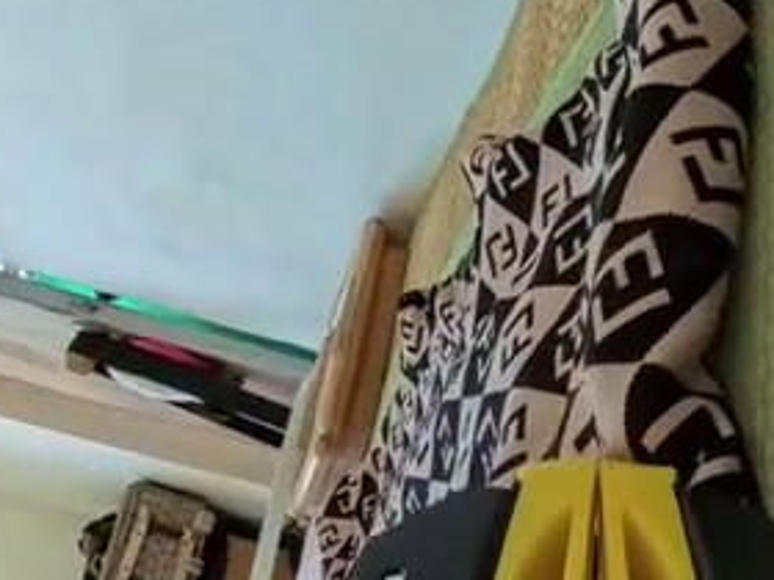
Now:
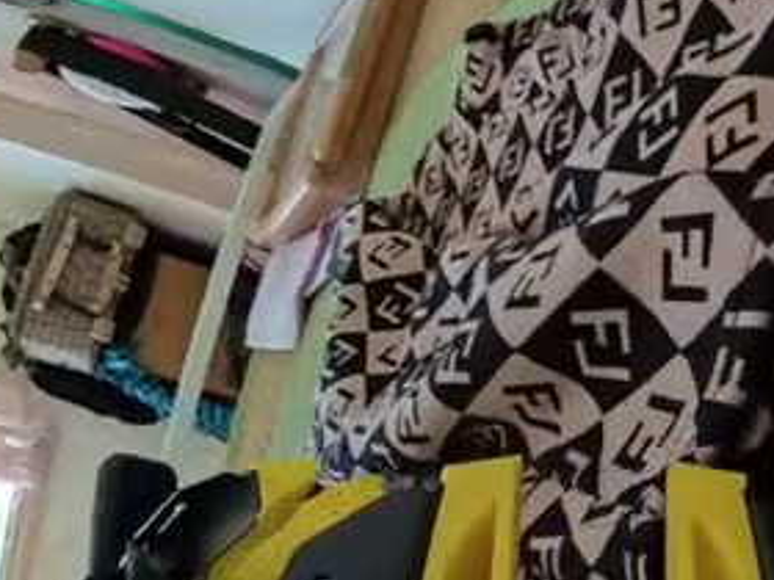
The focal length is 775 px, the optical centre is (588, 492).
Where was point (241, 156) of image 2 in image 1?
[277, 436]
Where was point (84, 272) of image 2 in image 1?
[158, 556]
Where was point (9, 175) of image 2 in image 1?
[81, 470]
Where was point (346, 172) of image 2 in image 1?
[349, 443]
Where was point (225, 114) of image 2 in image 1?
[261, 401]
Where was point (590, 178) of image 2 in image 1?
[454, 409]
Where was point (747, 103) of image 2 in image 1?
[527, 313]
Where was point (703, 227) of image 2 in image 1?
moved
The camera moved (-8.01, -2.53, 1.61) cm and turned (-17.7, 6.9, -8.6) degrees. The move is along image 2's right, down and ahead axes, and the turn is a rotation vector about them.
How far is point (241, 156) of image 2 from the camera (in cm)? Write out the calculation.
Match in image 1: (277, 436)
Lens distortion: too large to triangulate
Estimated depth ≈ 108.9 cm
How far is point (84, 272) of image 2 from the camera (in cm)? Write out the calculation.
Match in image 1: (158, 556)
Lens distortion: too large to triangulate
Estimated depth ≈ 178.6 cm
